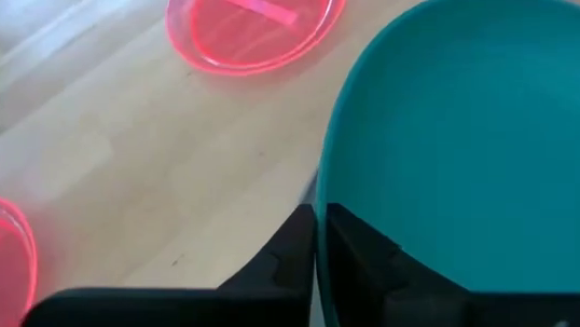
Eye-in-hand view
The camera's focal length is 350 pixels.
camera to the point at column 50, row 253 distance pls
A) 17.5 centimetres
B) 25.8 centimetres
C) 38.1 centimetres
D) 11.9 centimetres
B) 25.8 centimetres

Next, the distance between the point at column 381, row 286 and the point at column 12, row 133.
A) 129.1 centimetres
B) 19.4 centimetres
C) 36.5 centimetres
D) 68.6 centimetres
C) 36.5 centimetres

Give me the range from the camera to the point at column 468, row 83.
A) 8.7 centimetres
B) 15.3 centimetres
C) 5.0 centimetres
D) 26.9 centimetres
B) 15.3 centimetres

i need the depth for the point at column 303, row 23
A) 49.6 centimetres
B) 28.6 centimetres
C) 16.5 centimetres
B) 28.6 centimetres

quick q: the point at column 282, row 263 under 5 centimetres from the cam?
A) Yes
B) No
B) No

From the camera, how far is the point at column 165, row 228?
A) 37.6 centimetres
B) 56.9 centimetres
C) 86.1 centimetres
D) 24.8 centimetres
D) 24.8 centimetres

